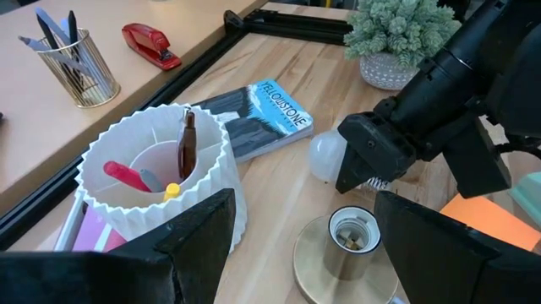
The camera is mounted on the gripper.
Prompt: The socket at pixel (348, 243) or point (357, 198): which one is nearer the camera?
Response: the socket at pixel (348, 243)

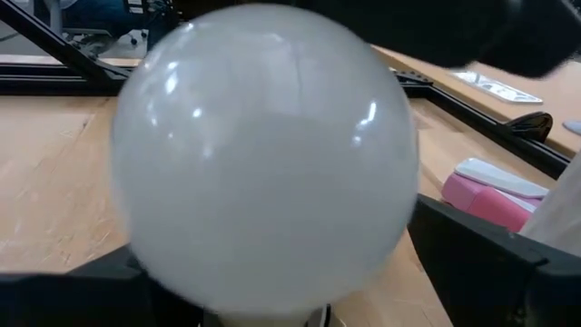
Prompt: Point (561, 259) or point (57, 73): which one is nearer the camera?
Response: point (561, 259)

